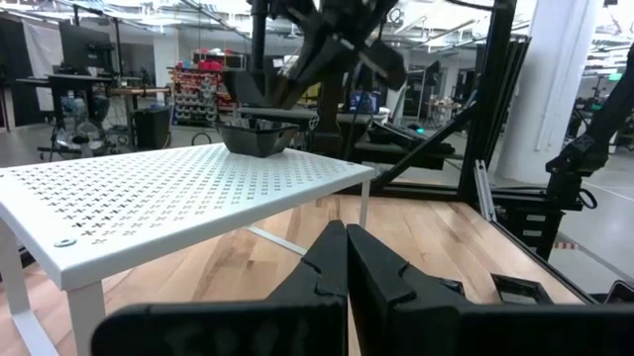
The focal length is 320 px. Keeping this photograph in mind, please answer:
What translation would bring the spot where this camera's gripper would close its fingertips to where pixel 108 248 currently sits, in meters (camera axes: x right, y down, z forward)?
(-0.129, 0.019, 0.069)

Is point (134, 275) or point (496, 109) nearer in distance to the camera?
point (134, 275)

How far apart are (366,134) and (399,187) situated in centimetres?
31.2

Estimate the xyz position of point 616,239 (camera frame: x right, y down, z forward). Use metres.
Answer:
(2.072, 0.407, 2.214)

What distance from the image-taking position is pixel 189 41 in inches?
154.96

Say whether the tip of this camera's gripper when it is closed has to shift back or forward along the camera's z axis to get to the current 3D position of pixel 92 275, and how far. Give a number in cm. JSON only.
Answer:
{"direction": "forward", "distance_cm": 5.9}

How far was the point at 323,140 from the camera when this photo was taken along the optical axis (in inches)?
28.24

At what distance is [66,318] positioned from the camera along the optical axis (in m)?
0.328

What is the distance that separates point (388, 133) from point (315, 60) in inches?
26.90

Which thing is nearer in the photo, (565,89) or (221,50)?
(565,89)

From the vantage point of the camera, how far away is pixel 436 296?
0.060m

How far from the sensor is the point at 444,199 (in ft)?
2.525

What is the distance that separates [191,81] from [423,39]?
2.763m

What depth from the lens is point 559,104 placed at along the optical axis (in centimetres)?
291.5

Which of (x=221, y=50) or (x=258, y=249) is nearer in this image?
(x=258, y=249)

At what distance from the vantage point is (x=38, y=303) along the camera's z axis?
347mm

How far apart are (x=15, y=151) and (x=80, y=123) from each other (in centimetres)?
74.7

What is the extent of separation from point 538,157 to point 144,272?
3594mm

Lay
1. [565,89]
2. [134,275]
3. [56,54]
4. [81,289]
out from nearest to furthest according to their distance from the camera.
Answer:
[81,289]
[134,275]
[565,89]
[56,54]

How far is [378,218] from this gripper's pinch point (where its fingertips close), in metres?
0.550

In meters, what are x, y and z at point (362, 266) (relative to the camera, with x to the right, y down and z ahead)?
(0.010, 0.021, 0.079)

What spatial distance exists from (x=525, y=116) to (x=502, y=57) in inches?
112.79

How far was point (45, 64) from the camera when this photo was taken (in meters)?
3.562

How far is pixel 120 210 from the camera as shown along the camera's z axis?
0.225 metres

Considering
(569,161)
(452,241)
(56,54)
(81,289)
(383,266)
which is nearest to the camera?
(383,266)

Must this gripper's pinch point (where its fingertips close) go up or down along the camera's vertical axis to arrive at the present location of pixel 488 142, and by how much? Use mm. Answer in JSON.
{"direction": "up", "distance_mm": 110}

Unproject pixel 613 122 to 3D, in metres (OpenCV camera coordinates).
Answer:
(0.615, -0.125, 0.664)
